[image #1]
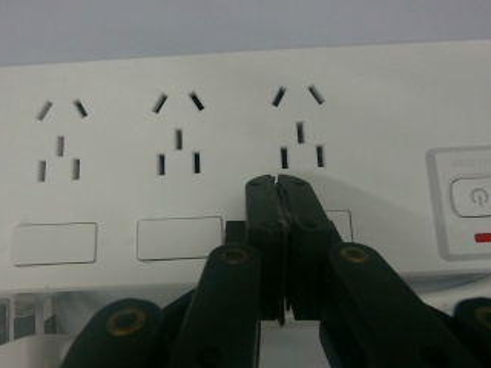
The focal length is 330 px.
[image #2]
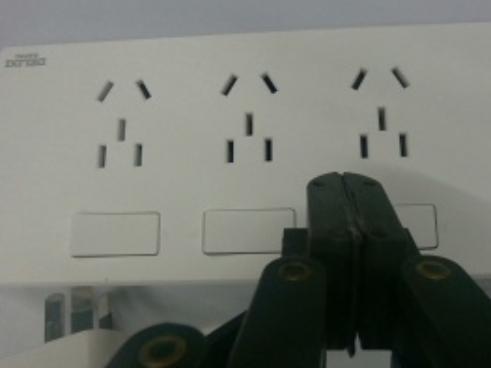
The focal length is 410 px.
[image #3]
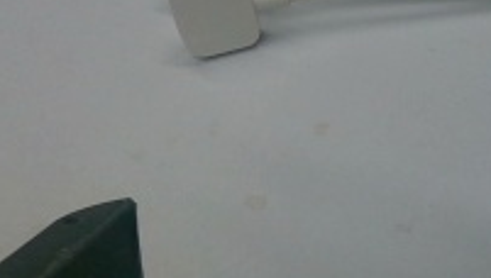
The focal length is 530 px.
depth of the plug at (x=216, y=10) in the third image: 24.9 centimeters
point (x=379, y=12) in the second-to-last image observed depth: 16.0 centimeters
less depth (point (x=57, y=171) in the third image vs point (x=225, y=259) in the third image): point (x=225, y=259) in the third image
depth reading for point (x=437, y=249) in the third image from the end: 10.9 centimeters
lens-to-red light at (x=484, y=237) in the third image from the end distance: 10.8 centimeters
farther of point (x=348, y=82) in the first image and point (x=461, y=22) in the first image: point (x=461, y=22) in the first image
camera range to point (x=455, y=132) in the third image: 20.1 centimeters
